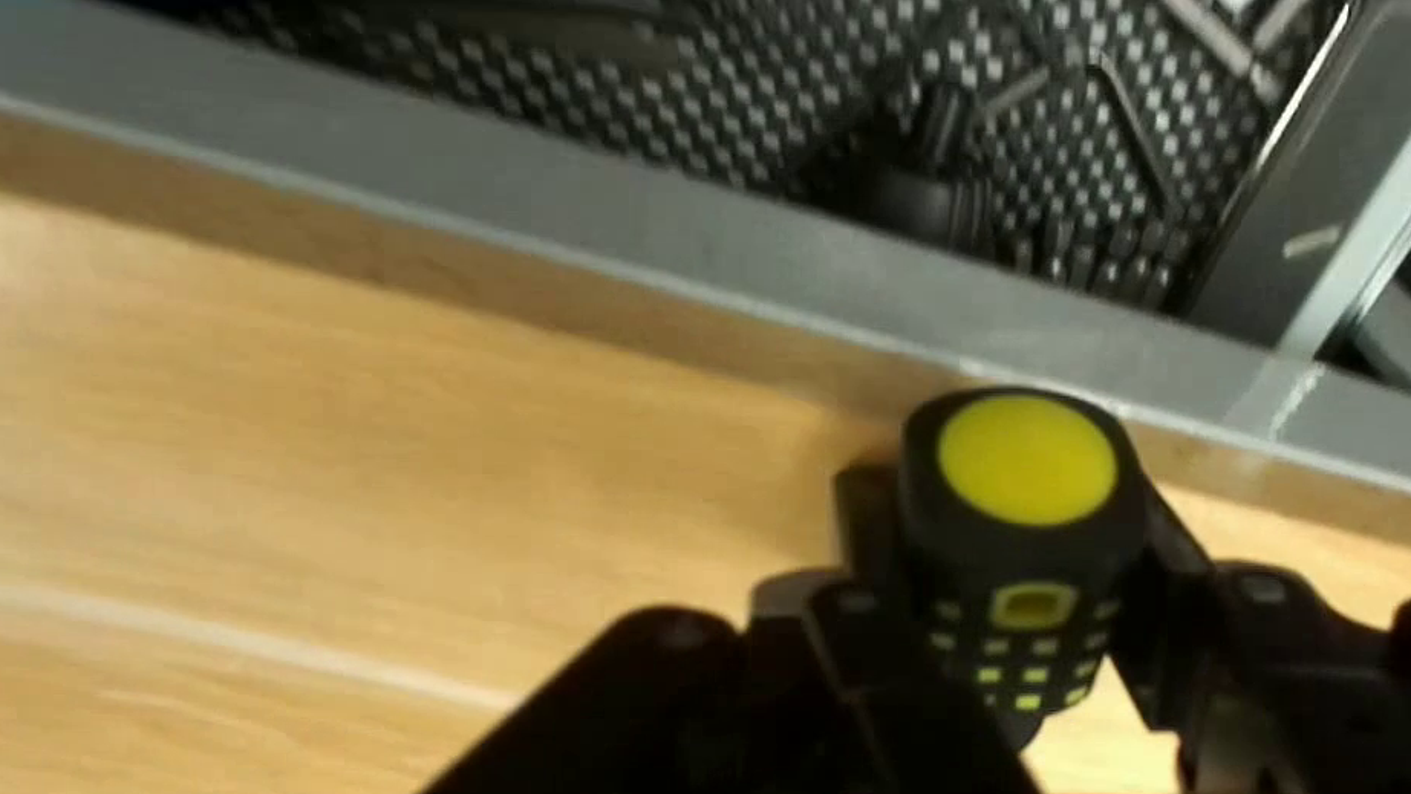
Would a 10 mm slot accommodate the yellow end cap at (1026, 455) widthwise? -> No.
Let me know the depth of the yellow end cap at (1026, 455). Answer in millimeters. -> That's 142 mm.
